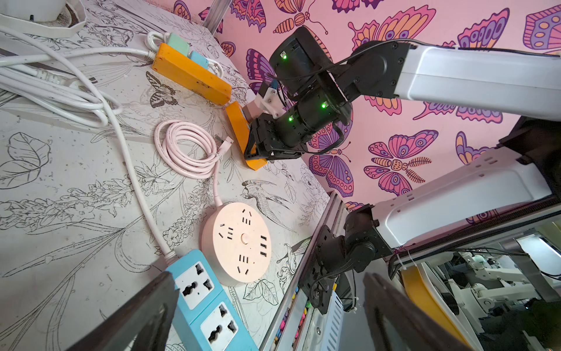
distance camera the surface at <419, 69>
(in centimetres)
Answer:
21.9 cm
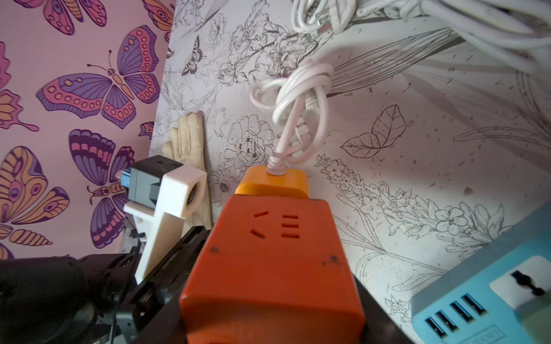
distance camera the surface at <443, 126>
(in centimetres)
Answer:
17.5 cm
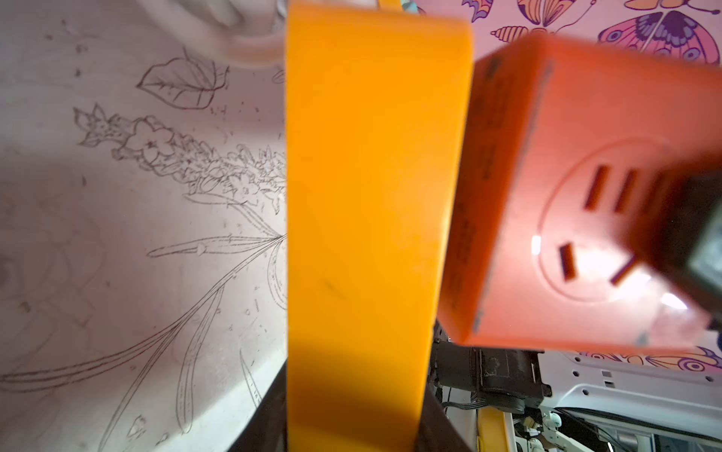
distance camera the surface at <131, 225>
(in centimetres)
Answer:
11.1 cm
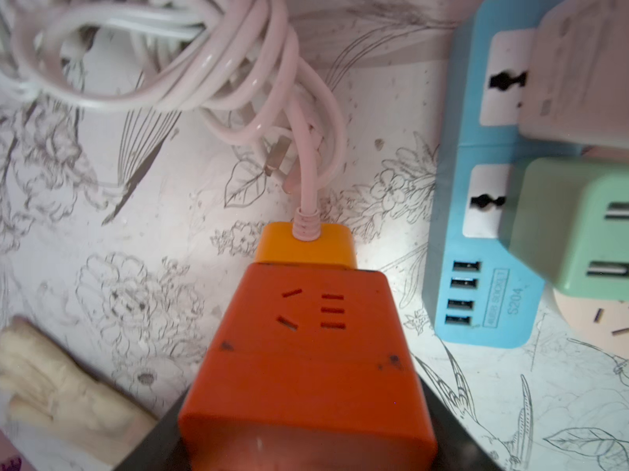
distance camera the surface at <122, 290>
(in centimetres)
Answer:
23.9 cm
